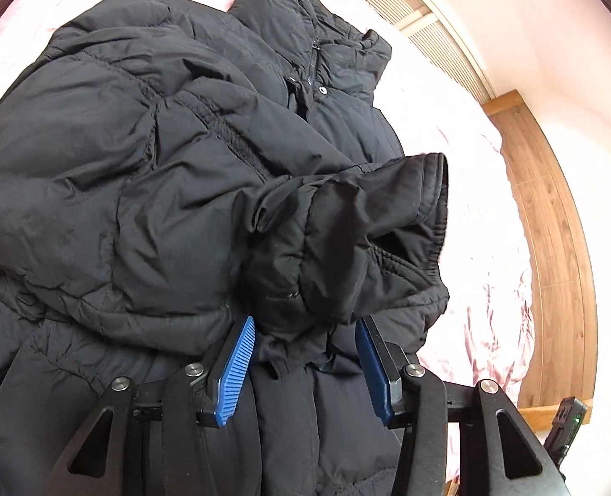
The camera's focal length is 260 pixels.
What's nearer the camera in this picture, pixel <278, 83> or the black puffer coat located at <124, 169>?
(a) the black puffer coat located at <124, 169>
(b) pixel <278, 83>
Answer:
(a)
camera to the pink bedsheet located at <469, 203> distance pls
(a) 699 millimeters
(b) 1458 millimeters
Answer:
(a)
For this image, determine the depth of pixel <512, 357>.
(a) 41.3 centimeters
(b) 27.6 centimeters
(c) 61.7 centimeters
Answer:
(c)
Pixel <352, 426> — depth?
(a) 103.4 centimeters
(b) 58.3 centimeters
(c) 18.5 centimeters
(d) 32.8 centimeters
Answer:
(c)
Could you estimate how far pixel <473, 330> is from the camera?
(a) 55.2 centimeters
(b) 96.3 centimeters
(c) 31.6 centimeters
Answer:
(a)
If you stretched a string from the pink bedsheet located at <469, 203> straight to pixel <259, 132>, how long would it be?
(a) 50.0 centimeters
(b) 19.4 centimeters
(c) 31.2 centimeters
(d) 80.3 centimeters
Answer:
(d)
